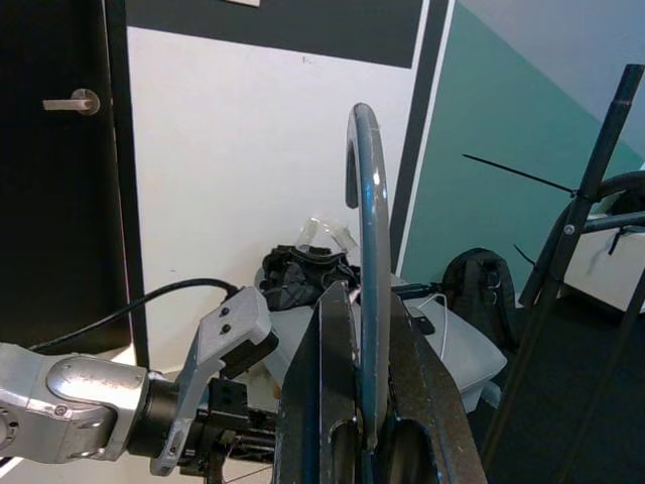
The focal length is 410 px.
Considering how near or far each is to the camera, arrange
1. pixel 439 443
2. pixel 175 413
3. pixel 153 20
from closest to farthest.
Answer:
1. pixel 439 443
2. pixel 175 413
3. pixel 153 20

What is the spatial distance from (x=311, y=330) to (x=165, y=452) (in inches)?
9.04

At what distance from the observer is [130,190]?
3.199 feet

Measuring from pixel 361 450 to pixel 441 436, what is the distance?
0.013m

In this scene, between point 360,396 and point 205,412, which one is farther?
point 205,412

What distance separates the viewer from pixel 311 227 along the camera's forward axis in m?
1.108

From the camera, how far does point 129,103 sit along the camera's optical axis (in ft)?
2.999

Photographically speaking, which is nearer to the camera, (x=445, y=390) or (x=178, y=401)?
(x=445, y=390)

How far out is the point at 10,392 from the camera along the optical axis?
0.745 feet

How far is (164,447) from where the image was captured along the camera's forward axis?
25.6 cm

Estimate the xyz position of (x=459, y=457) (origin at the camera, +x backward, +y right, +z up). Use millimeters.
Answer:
(-62, 21, -34)

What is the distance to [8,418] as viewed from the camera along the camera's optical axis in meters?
0.227

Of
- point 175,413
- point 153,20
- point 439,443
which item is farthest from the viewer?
point 153,20

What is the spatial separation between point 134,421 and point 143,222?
84.6 centimetres

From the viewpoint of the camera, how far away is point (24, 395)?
230 millimetres

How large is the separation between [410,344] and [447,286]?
3.640 ft

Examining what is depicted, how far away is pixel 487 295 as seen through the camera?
1.105m

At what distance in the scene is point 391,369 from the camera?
7.2cm

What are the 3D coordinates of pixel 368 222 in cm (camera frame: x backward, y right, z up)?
(-6.1, 0.7, 0.2)

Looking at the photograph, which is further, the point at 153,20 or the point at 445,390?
the point at 153,20

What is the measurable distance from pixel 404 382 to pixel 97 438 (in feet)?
0.831

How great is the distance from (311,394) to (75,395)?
0.236 m

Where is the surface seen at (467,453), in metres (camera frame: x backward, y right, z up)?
(-0.062, 0.022, -0.033)
